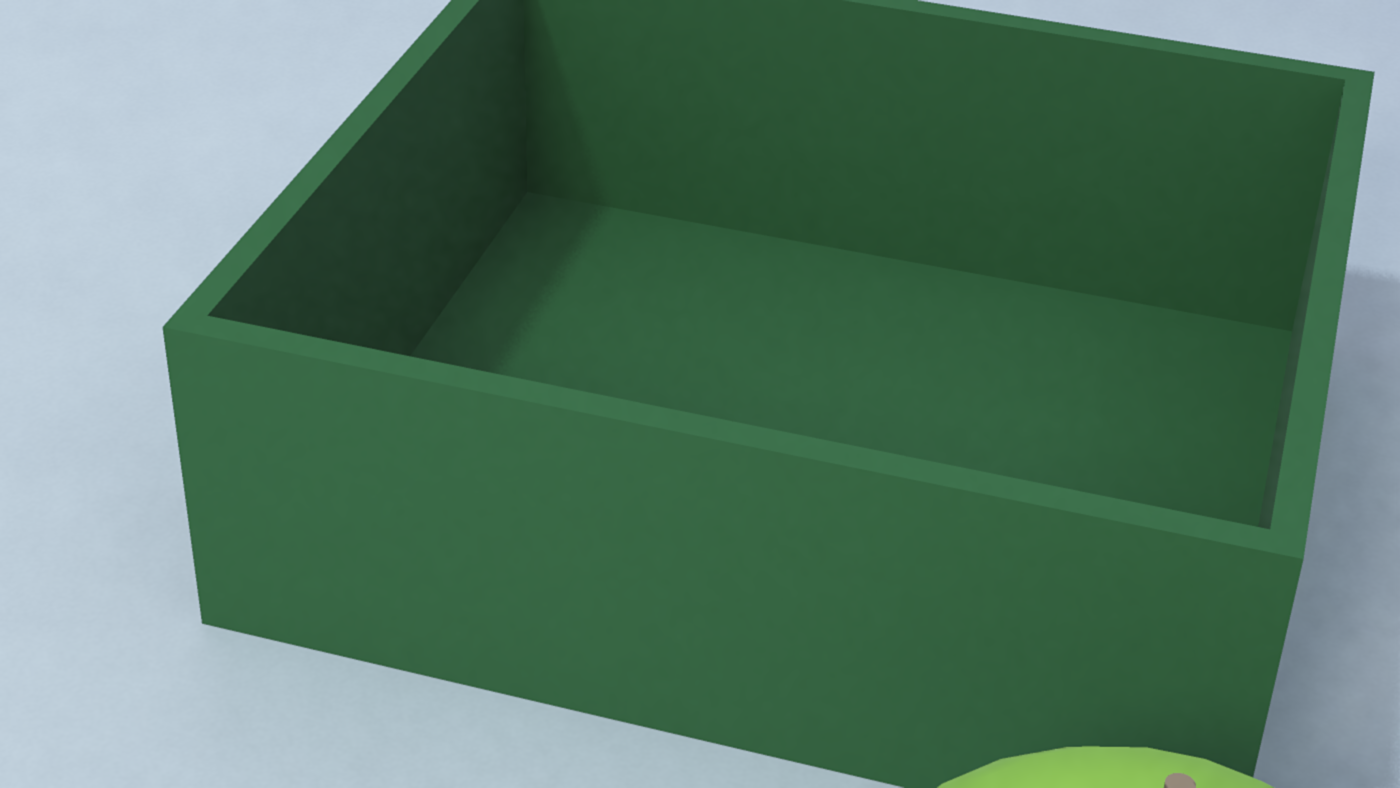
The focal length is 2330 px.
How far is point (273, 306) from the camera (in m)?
0.294
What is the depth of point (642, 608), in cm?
27.7
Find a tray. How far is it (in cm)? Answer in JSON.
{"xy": [809, 296], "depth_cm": 36.2}
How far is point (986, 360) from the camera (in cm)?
34.9
